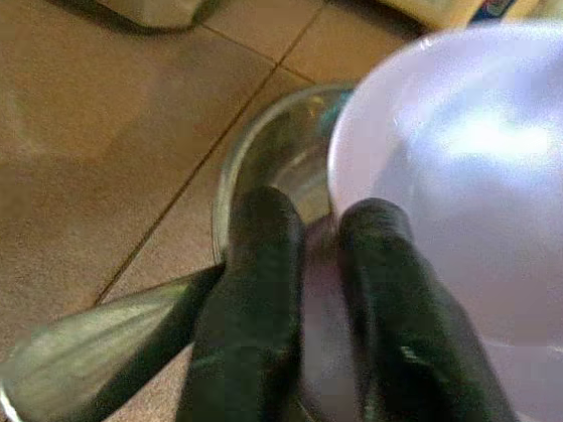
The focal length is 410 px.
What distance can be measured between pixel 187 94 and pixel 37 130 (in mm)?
68

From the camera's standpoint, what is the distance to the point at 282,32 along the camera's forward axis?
0.256 metres

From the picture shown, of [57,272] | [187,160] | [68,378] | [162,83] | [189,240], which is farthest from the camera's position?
[162,83]

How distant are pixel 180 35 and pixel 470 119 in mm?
156

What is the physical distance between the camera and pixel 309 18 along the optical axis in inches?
10.87

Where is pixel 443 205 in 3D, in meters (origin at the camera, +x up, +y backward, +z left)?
(0.002, -0.158, -0.064)

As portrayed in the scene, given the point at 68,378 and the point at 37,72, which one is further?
the point at 37,72

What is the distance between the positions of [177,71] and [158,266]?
10.9 centimetres

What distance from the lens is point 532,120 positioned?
0.514ft

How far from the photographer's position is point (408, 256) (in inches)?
2.91

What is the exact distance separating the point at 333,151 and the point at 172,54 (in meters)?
0.130

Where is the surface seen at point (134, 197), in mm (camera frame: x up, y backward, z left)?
(5, -157, 56)

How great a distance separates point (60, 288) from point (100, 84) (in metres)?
0.099

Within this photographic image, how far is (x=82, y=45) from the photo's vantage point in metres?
0.194

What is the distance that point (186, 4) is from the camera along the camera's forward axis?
0.630ft

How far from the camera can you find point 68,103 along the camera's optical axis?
172 mm

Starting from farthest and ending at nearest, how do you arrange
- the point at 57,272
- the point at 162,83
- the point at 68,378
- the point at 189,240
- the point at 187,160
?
1. the point at 162,83
2. the point at 187,160
3. the point at 189,240
4. the point at 57,272
5. the point at 68,378

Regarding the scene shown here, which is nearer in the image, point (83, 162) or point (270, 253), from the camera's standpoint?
point (270, 253)

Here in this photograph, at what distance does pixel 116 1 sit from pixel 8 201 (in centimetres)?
10.7

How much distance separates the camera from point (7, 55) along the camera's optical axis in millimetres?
176

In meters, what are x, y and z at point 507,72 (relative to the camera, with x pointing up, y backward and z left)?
(0.054, -0.153, -0.088)

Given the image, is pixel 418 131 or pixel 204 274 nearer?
pixel 204 274

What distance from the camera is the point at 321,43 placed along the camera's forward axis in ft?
0.863
